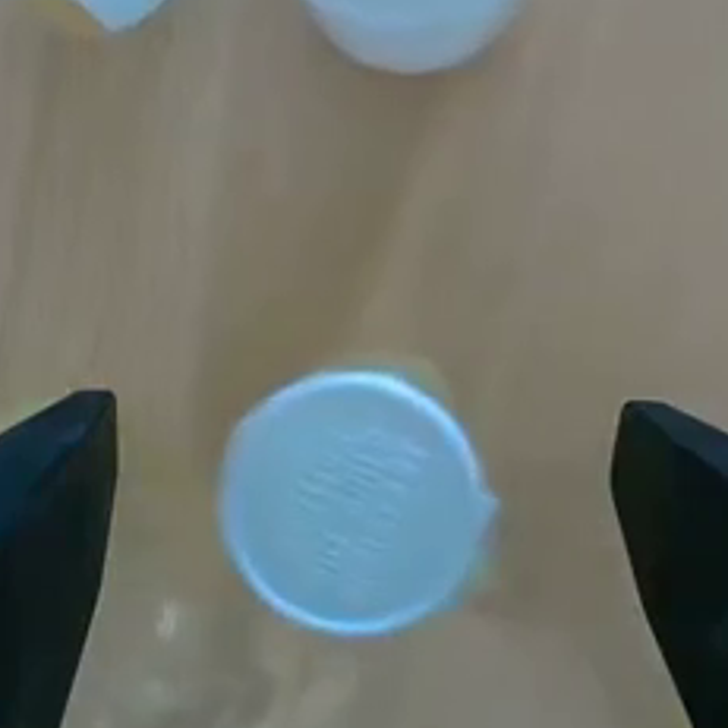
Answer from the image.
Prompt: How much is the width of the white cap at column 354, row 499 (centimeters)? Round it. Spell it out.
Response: three centimetres

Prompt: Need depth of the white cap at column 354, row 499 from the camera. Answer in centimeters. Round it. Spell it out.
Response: ten centimetres

